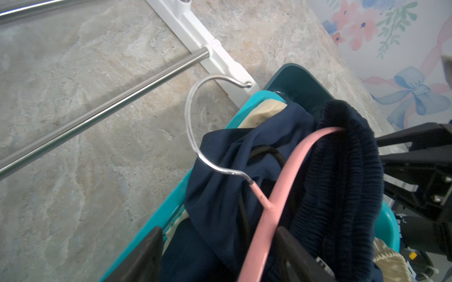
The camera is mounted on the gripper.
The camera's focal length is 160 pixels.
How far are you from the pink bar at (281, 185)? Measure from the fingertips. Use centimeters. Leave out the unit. 4.7
